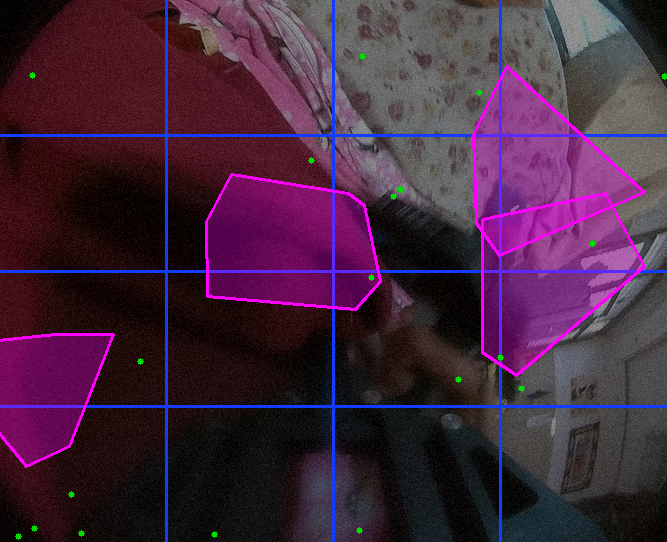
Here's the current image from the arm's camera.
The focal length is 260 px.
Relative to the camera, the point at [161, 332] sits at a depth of 7.2 centimetres.
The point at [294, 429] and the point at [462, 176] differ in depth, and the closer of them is the point at [294, 429].
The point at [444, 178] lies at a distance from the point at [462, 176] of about 5.3 centimetres.
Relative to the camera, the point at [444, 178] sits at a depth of 36.0 centimetres.
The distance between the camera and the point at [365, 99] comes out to 23.1 centimetres.
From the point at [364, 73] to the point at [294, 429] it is 31.2 centimetres.
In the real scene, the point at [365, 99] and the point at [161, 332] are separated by 28.4 centimetres, point to point.
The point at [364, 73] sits 21.3 centimetres from the camera.
